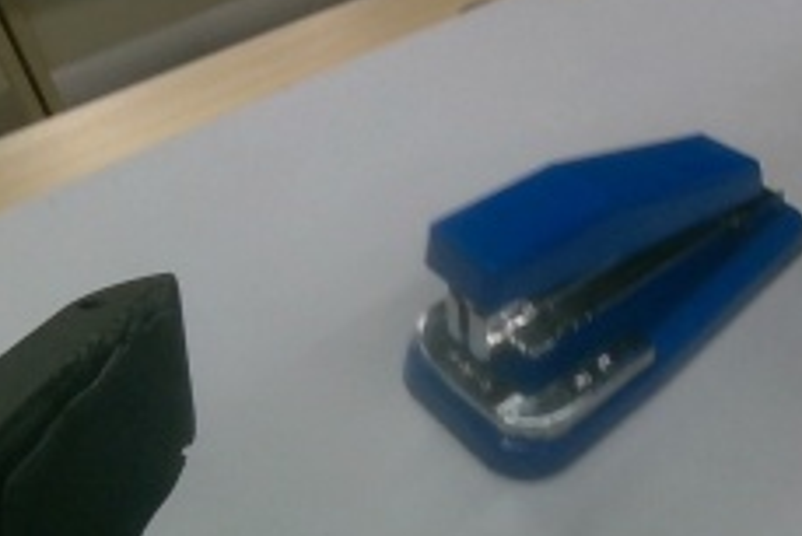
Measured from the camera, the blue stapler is 0.19 m away.
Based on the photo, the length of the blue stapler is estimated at 0.11 m.
